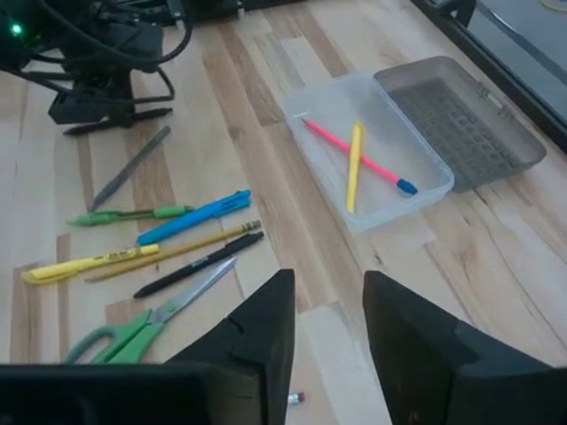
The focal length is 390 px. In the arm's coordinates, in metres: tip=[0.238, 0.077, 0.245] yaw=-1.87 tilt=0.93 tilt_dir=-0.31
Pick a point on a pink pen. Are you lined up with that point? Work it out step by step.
Pink pen: at (405, 186)
Where the gripper would land, going straight down: (299, 406)
Gap right in the image ≈ 0.124 m
Gap up in the image ≈ 0.232 m
Image right, in the arm's axes = (cos(yaw), sin(yaw)) = (cos(-1.87), sin(-1.87)) = (-0.295, -0.956)
Image up, in the arm's axes = (-sin(yaw), cos(yaw)) = (0.956, -0.295)
Move = gap right × image right + gap up × image up = 0.124 × (-0.295, -0.956) + 0.232 × (0.956, -0.295) = (0.185, -0.187) m
Goal = tip + move = (0.238, 0.077) + (0.185, -0.187) = (0.423, -0.110) m
Length of the move = √(0.185² + (-0.187)²) = 0.263 m
Lined up (within 0.02 m)? 0.263 ≥ 0.02, so no
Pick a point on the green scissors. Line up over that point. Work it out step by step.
Green scissors: at (131, 335)
Where the gripper would land, going straight down: (299, 406)
Gap right in the image ≈ -0.157 m
Gap up in the image ≈ 0.058 m
Image right, in the arm's axes = (cos(yaw), sin(yaw)) = (cos(-1.87), sin(-1.87)) = (-0.295, -0.956)
Image up, in the arm's axes = (-sin(yaw), cos(yaw)) = (0.956, -0.295)
Move = gap right × image right + gap up × image up = -0.157 × (-0.295, -0.956) + 0.058 × (0.956, -0.295) = (0.102, 0.133) m
Goal = tip + move = (0.238, 0.077) + (0.102, 0.133) = (0.340, 0.210) m
Length of the move = √(0.102² + 0.133²) = 0.168 m
Lined up to begin with (within 0.02 m)? 0.168 ≥ 0.02, so no
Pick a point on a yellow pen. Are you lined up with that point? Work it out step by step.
Yellow pen: at (43, 275)
Where the gripper would land, going straight down: (299, 406)
Gap right in the image ≈ -0.261 m
Gap up in the image ≈ 0.117 m
Image right, in the arm's axes = (cos(yaw), sin(yaw)) = (cos(-1.87), sin(-1.87)) = (-0.295, -0.956)
Image up, in the arm's axes = (-sin(yaw), cos(yaw)) = (0.956, -0.295)
Move = gap right × image right + gap up × image up = -0.261 × (-0.295, -0.956) + 0.117 × (0.956, -0.295) = (0.189, 0.215) m
Goal = tip + move = (0.238, 0.077) + (0.189, 0.215) = (0.427, 0.292) m
Length of the move = √(0.189² + 0.215²) = 0.286 m
Lined up (within 0.02 m)? 0.286 ≥ 0.02, so no
